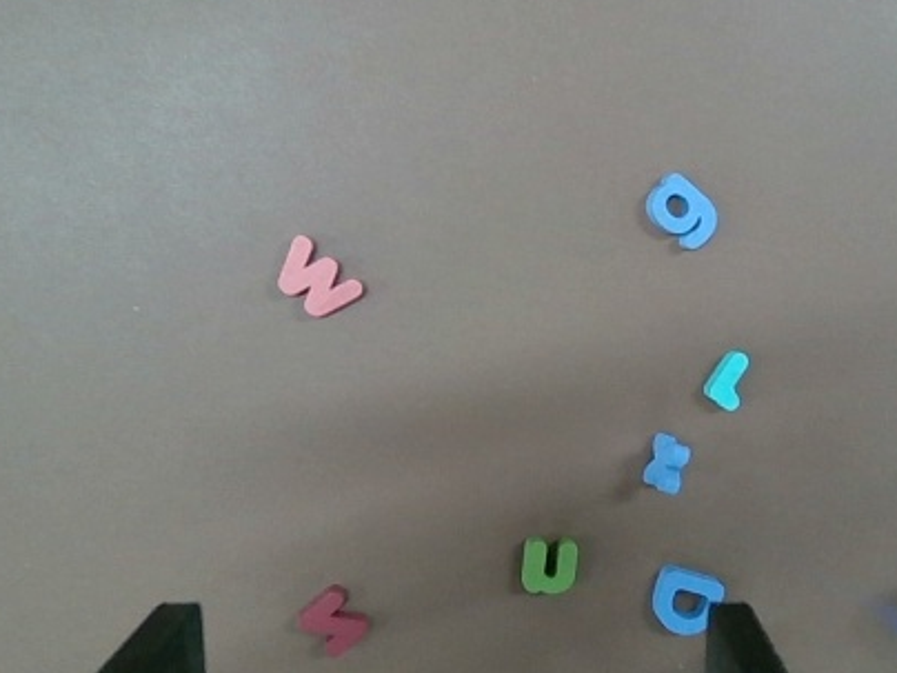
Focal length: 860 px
[request] Is the dark red letter currently positioned right of the claw? Return JSON.
[reply] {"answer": false}
[request] If the gripper moves 30 cm straight forward, do its fingertips overshoot the position level with the dark red letter? Return JSON.
[reply] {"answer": true}
